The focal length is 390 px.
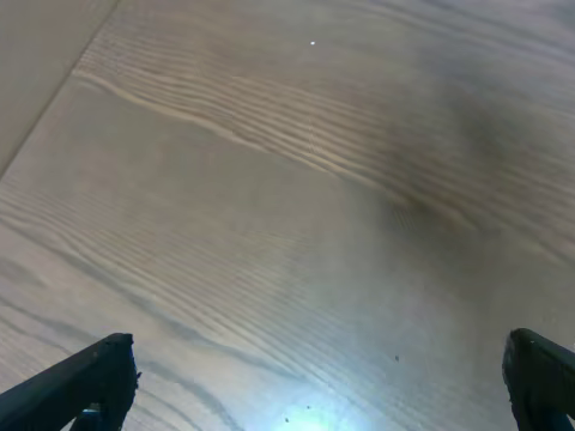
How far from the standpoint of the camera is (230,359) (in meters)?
0.359

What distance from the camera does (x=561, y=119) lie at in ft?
1.152

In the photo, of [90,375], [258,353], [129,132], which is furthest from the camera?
[129,132]

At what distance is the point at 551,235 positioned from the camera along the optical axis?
325mm

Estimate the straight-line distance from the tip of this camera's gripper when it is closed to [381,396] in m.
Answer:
0.266

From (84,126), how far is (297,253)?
1.014ft

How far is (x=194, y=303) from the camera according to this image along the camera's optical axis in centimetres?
38.3

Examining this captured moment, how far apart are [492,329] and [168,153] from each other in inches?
14.48

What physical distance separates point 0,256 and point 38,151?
129 mm

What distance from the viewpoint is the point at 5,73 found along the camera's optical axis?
1.490ft

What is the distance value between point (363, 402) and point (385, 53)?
1.145ft

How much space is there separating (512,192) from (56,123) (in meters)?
0.517

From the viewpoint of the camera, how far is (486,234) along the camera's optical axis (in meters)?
0.337

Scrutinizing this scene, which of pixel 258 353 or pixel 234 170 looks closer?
pixel 258 353

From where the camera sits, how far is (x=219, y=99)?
44.6 centimetres

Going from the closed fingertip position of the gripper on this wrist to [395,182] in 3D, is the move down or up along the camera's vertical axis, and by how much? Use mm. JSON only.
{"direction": "up", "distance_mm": 66}

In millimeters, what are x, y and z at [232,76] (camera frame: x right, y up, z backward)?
(-62, 160, -451)

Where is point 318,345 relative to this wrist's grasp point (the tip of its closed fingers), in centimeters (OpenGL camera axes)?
(2.2, -8.2, -25.0)

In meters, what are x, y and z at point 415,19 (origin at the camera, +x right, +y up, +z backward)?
(0.141, 0.216, -0.419)

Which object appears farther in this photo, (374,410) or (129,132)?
(129,132)

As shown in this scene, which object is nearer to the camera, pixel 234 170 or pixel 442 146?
pixel 442 146

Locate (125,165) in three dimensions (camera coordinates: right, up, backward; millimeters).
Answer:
(-182, 56, -449)

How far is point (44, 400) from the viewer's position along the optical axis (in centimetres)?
6.8

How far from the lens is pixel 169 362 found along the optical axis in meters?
0.372

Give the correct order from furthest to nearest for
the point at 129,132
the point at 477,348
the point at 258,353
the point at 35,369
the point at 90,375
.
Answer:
the point at 129,132, the point at 35,369, the point at 258,353, the point at 477,348, the point at 90,375

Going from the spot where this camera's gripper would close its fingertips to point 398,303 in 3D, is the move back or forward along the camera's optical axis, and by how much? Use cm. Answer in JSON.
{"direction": "forward", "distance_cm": 24.4}

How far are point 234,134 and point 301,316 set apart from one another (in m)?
0.207
